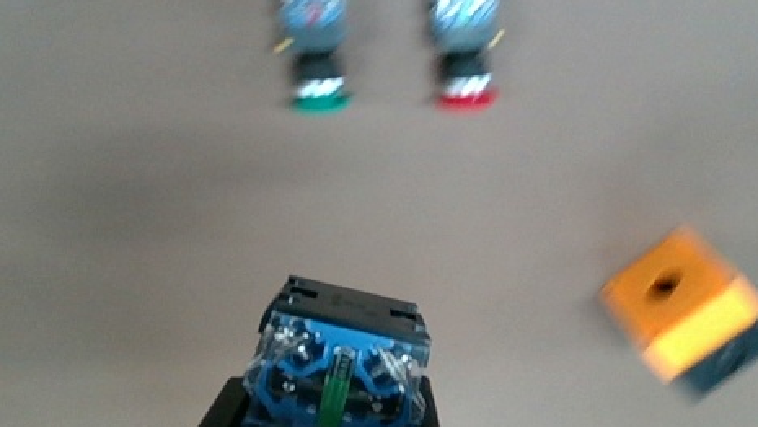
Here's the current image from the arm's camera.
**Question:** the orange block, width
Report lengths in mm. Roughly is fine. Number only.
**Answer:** 80

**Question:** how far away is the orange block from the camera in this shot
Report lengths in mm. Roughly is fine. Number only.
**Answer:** 409

